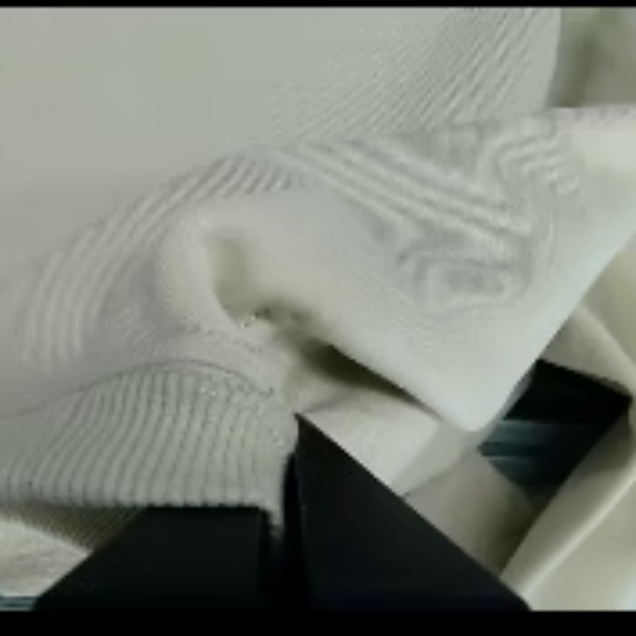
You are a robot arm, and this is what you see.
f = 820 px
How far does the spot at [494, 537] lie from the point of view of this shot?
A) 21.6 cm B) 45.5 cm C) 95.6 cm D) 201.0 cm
B
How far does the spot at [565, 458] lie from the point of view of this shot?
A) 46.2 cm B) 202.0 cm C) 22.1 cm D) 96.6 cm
A
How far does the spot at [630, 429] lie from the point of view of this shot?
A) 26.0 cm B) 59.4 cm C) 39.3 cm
C
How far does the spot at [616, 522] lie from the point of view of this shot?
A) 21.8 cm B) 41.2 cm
B
